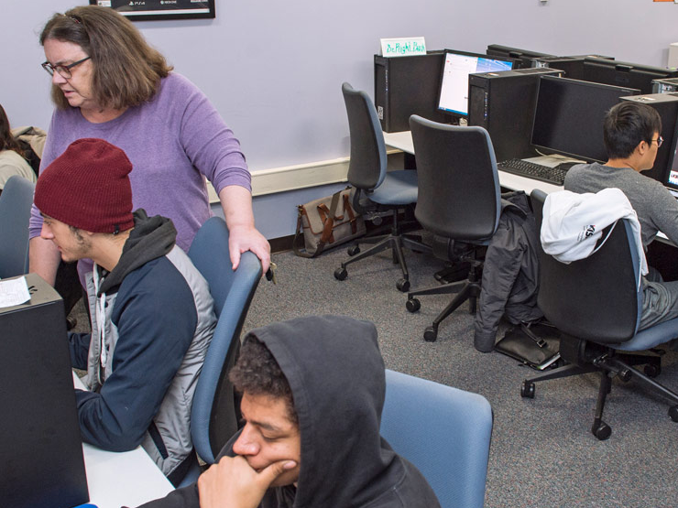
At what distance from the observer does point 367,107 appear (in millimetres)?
3579

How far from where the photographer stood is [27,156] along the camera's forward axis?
3.10 meters

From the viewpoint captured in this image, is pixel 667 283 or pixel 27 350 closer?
pixel 27 350

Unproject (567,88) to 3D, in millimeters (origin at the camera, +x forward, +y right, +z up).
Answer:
(3410, 1001, 727)

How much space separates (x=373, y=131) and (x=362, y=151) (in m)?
0.17

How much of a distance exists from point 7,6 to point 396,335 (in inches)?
86.1

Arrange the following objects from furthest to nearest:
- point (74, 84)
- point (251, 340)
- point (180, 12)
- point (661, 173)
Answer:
point (180, 12) > point (661, 173) > point (74, 84) > point (251, 340)

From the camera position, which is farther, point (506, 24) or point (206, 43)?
point (506, 24)

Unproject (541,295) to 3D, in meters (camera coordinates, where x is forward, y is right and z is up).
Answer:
(2.65, 0.68, -0.14)

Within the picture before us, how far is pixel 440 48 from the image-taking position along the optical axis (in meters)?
4.46

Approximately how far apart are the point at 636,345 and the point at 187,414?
1561 millimetres

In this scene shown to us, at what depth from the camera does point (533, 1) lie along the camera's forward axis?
4.69 m

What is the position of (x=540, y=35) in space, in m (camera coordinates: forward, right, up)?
(4.81, 1.25, 1.36)

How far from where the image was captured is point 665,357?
3.06m

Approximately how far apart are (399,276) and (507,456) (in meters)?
1.58

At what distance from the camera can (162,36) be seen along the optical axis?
144 inches

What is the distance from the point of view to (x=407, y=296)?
3.67 metres

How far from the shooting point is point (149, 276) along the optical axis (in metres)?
1.38

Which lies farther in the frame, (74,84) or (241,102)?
(241,102)

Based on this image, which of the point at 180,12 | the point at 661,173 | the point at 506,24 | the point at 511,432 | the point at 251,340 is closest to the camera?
the point at 251,340

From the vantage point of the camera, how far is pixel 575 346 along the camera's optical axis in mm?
2638

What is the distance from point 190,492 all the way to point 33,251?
94 cm

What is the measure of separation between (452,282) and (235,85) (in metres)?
1.46
